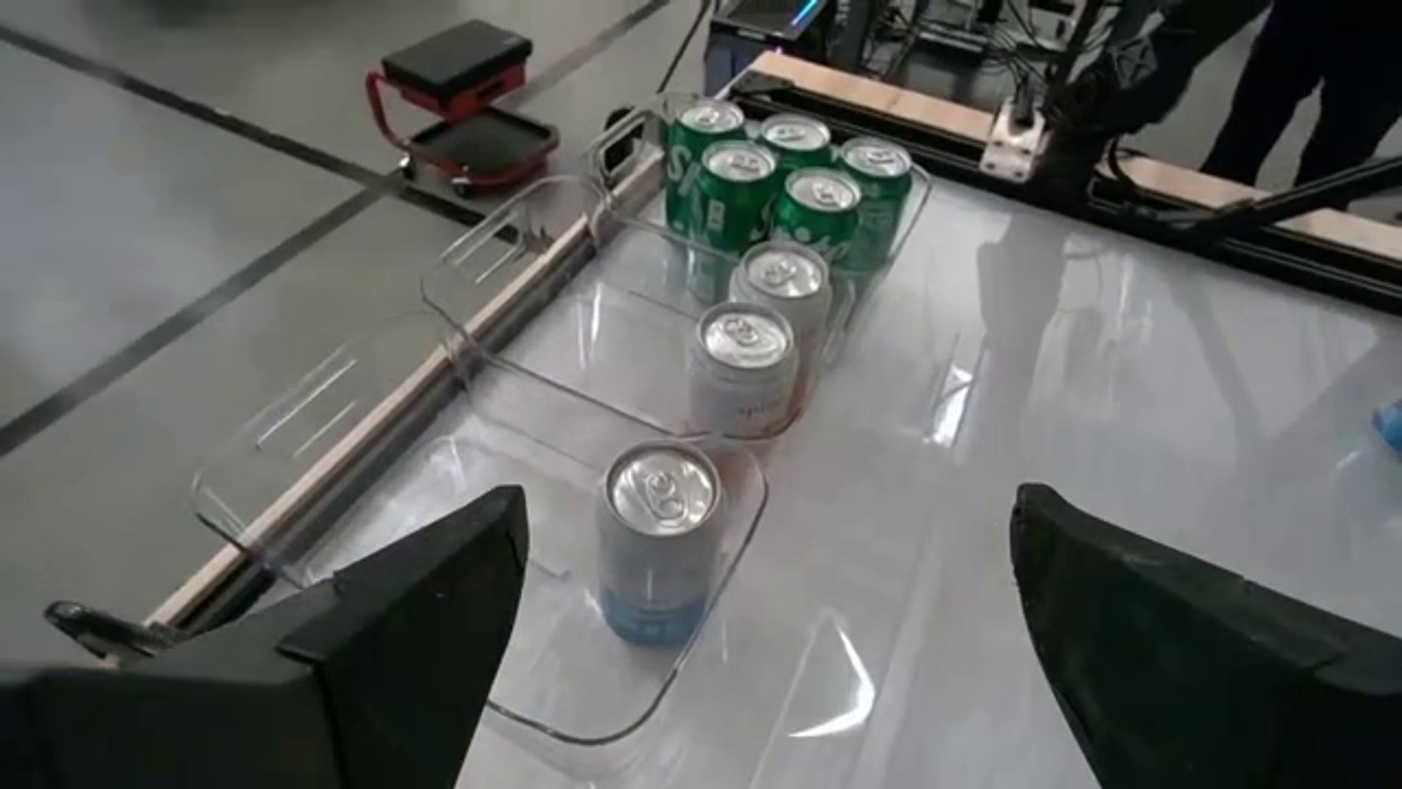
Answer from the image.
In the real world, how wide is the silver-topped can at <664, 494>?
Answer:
5.7 cm
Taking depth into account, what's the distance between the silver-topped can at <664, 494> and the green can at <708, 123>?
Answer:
34.5 cm
